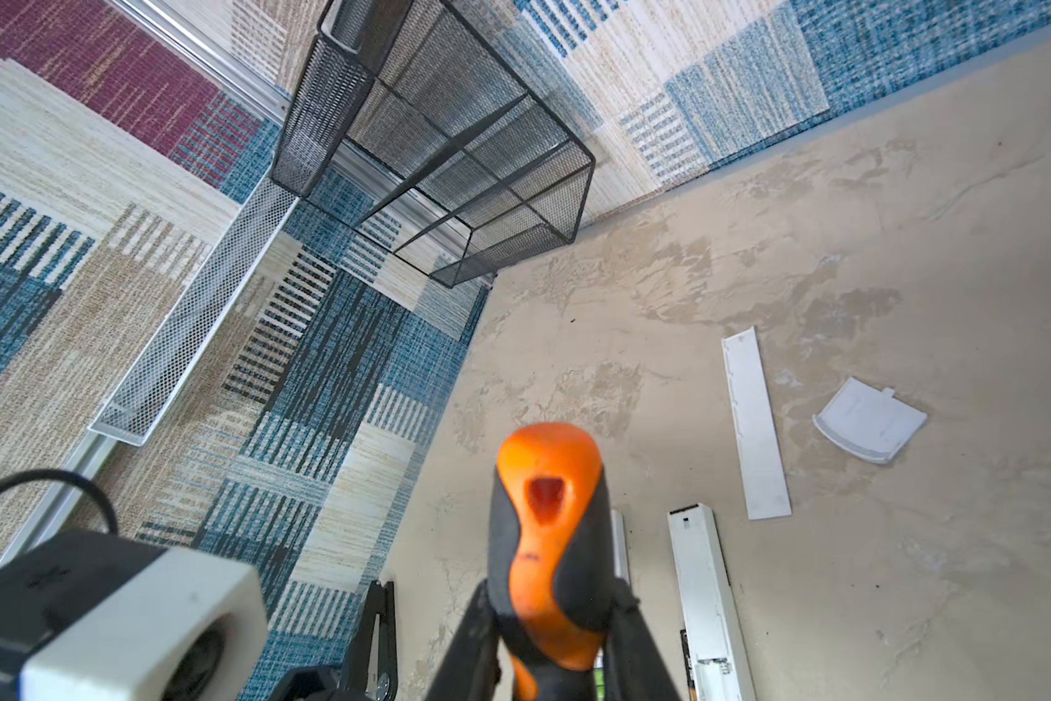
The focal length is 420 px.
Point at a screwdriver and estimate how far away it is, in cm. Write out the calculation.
Pixel: (549, 573)
Edges: (488, 584), (613, 584)
Apparent size = 613 - 488 = 125 px
Actual size ≈ 2.3 cm
Distance = focal length * actual size / apparent size = 420 * 2.3 / 125 = 7.7 cm
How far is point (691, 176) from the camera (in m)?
0.547
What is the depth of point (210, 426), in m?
0.614
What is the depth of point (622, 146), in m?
0.547
